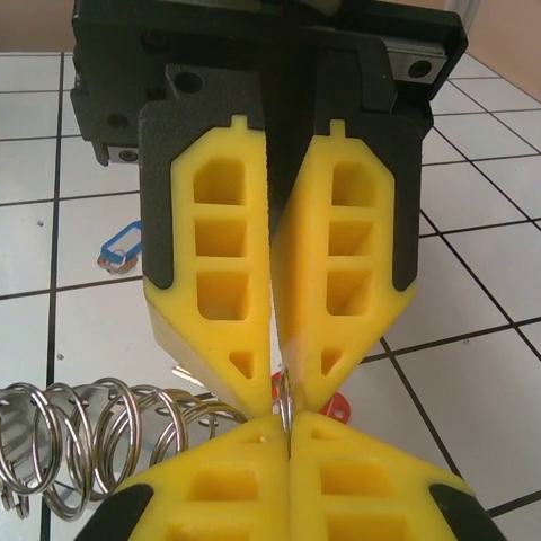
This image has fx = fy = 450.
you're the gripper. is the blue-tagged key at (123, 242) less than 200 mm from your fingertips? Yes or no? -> No
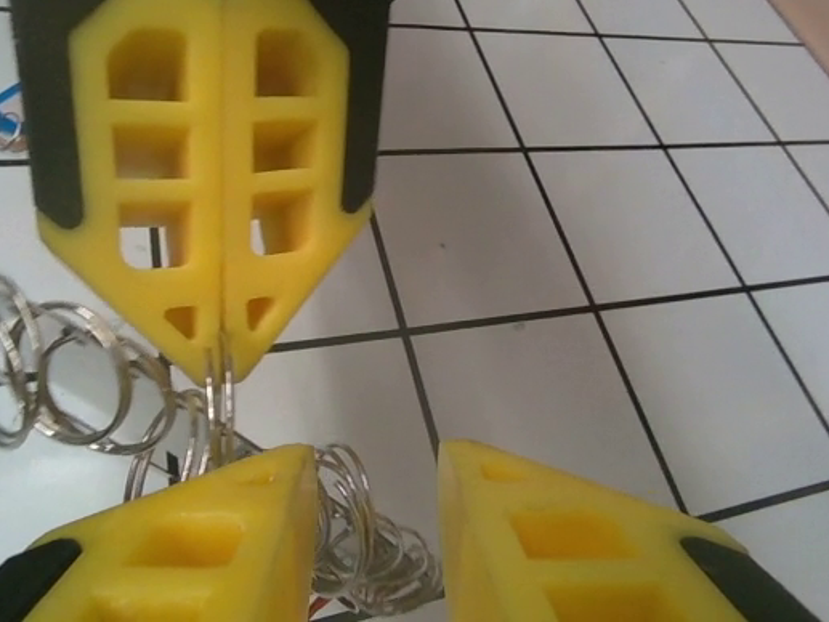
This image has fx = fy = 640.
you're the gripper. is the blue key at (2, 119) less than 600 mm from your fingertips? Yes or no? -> Yes
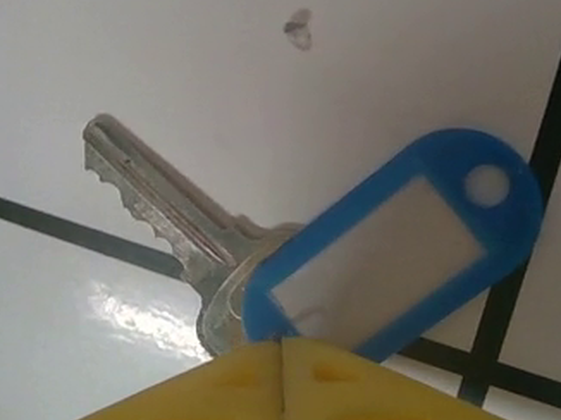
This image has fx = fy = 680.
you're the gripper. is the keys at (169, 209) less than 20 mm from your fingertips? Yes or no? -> No
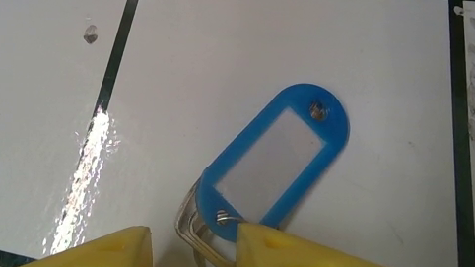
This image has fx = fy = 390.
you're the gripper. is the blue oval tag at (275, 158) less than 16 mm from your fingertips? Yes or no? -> No
